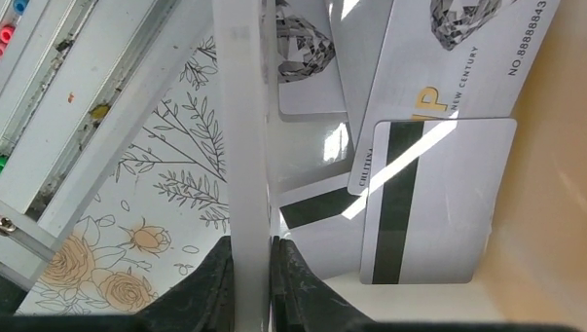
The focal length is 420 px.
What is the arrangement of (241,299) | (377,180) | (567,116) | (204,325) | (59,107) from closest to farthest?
(204,325) < (241,299) < (567,116) < (377,180) < (59,107)

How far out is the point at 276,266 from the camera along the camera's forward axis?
109mm

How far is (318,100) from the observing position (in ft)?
0.569

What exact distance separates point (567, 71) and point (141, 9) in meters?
0.171

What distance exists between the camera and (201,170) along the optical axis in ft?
0.641

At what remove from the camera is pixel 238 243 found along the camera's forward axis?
11.0 cm

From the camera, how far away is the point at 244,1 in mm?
93

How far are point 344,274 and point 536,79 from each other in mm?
117

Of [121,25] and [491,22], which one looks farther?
[121,25]

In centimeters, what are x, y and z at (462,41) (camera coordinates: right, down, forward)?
(6.2, -4.6, 16.3)

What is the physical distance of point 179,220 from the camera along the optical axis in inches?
8.04

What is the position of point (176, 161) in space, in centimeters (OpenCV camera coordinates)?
(-5.5, -0.2, 19.4)

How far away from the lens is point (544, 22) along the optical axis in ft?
0.531

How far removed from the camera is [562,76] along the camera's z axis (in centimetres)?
15.8

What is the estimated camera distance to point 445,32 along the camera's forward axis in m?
0.162

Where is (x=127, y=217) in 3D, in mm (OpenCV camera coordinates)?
(-84, 26, 204)

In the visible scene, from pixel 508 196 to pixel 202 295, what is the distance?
14.8 centimetres

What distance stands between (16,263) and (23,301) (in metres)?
0.025

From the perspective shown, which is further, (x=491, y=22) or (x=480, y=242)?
(x=480, y=242)

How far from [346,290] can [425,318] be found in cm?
4.1

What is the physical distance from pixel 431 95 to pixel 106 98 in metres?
0.148

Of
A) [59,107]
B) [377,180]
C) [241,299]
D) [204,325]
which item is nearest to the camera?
[204,325]

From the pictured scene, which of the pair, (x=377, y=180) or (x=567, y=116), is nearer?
(x=567, y=116)
